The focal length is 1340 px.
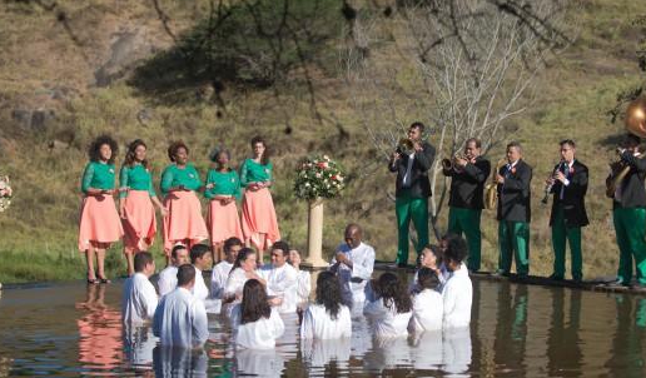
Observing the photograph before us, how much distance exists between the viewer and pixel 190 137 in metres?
42.0

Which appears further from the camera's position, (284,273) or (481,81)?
(481,81)

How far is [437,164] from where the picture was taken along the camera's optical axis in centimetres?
3289

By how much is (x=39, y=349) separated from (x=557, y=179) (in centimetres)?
757

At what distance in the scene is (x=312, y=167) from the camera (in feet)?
65.7

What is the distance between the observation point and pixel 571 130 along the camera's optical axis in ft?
138

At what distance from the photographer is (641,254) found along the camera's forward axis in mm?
16437

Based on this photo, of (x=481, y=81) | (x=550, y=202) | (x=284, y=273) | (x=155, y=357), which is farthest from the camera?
(x=550, y=202)

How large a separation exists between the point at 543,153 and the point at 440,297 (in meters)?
27.4

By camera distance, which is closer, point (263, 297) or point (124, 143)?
point (263, 297)

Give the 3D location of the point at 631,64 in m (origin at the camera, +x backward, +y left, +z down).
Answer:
(-48.69, -11.22, -4.53)

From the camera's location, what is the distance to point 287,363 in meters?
11.3

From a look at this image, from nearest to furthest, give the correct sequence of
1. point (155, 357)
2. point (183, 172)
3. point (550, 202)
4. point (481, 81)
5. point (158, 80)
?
point (155, 357), point (183, 172), point (481, 81), point (550, 202), point (158, 80)

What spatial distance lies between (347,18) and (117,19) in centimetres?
4507

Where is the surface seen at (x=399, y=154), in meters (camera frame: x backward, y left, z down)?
(-18.47, -1.06, -0.47)

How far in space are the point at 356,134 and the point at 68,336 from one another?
28578mm

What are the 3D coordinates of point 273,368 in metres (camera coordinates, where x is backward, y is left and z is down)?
(-10.99, 0.40, 1.47)

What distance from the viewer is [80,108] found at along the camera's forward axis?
44.6 metres

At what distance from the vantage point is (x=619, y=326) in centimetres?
1365

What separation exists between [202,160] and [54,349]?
1135 inches

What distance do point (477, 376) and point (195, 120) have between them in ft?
109

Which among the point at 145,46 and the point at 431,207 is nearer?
the point at 431,207

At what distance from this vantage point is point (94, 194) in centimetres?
1766
